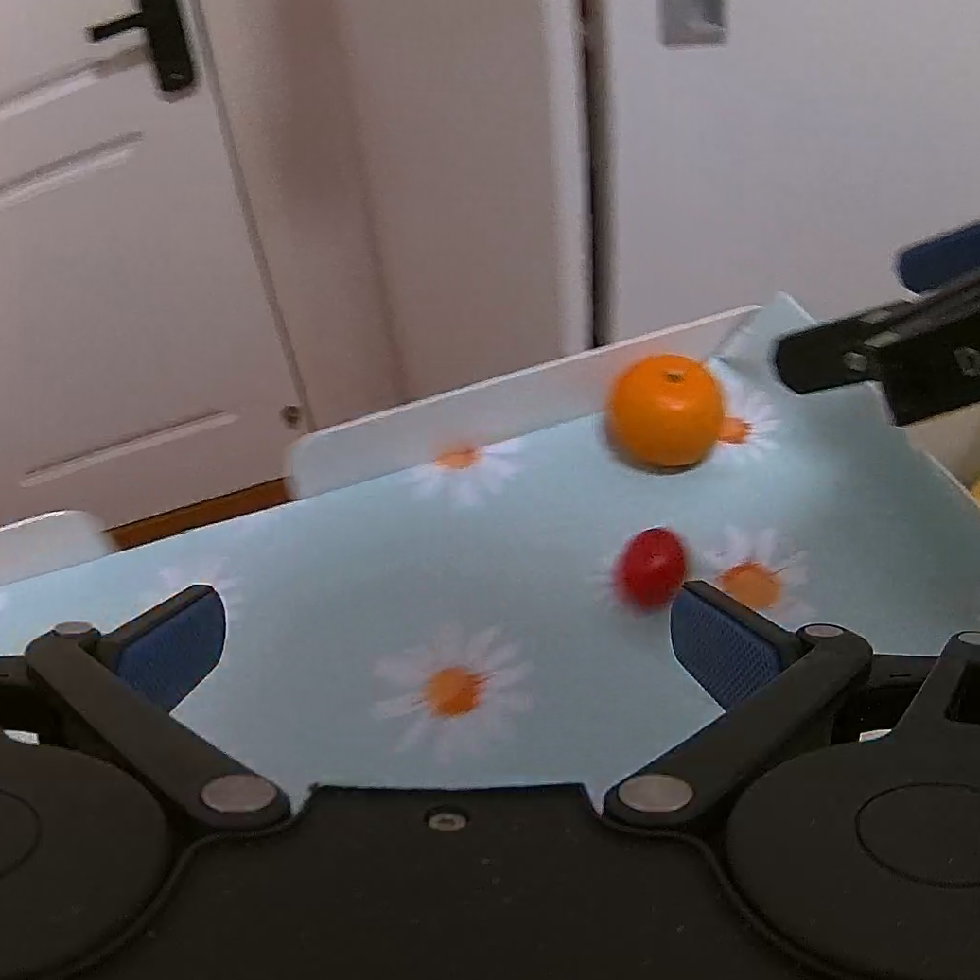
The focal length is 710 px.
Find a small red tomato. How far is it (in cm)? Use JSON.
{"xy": [654, 562], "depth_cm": 27.3}
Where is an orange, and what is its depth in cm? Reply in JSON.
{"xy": [664, 400], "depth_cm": 32.8}
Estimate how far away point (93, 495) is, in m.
1.360
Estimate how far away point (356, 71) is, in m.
0.878
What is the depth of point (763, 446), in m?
0.347
